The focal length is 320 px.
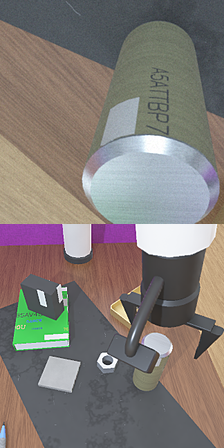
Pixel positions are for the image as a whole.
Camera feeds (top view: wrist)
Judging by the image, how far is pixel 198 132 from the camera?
12.1 centimetres

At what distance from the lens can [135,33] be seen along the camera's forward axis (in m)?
0.207

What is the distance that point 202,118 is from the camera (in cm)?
13.5

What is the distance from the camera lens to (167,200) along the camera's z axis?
0.120m

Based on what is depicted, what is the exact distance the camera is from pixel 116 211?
128 millimetres

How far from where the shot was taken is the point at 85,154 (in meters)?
0.295

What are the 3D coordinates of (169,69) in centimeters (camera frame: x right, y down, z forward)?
(2.8, -2.0, 15.3)

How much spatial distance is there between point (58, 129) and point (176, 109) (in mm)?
175

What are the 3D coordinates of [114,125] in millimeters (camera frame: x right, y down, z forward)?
(1, 5, 121)

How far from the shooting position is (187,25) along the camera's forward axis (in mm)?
216

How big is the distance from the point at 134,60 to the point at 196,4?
7.3 cm

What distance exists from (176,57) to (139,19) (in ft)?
0.208

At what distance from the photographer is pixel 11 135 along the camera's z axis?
0.296m

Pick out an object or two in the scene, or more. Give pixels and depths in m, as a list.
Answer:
- can [153,135]: 0.109 m
